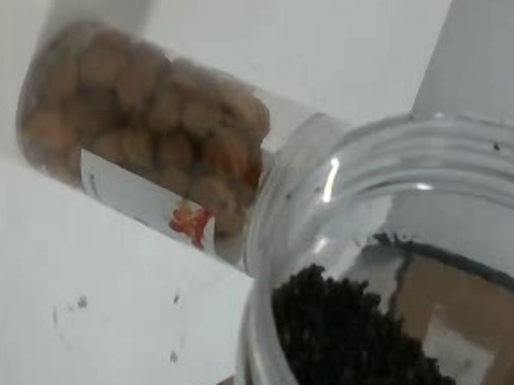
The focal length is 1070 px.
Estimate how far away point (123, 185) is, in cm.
38.6
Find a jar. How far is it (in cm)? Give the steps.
Position in the image: (172, 141)
Endpoints: (135, 217), (200, 65)
Apparent size = sqrt((200 - 135)^2 + (217 - 65)^2) = 165 px
Physical size ≈ 6.0 cm
Depth = focal length * physical size / apparent size = 1070 * 6.0 / 165 = 38.9 cm
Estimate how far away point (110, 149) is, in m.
0.38
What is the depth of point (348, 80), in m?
0.67
